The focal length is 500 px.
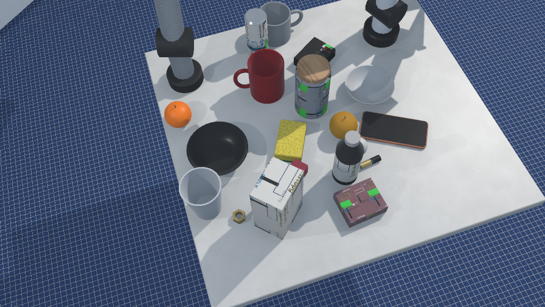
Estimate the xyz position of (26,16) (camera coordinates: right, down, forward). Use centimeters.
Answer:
(-108.2, -60.3, 220.2)

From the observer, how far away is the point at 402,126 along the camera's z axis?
1158 millimetres

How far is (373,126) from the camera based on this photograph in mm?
1161

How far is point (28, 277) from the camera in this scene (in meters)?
1.641

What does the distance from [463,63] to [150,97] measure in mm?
1254

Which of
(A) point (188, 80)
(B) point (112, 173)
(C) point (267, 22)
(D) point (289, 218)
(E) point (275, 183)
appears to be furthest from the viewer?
(B) point (112, 173)

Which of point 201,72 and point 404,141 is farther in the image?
point 201,72

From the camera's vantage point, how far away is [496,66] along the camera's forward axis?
6.550ft

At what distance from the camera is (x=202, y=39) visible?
4.308 feet

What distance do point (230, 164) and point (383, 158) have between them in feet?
1.130

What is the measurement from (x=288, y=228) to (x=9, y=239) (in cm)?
115.0

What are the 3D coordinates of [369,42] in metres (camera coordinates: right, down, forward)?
(0.248, -0.283, 1.278)

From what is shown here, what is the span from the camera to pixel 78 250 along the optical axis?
5.512 feet

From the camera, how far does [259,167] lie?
1.127 meters

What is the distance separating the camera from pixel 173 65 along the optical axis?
1.170 meters

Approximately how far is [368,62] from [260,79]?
0.307 meters

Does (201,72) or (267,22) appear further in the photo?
(267,22)
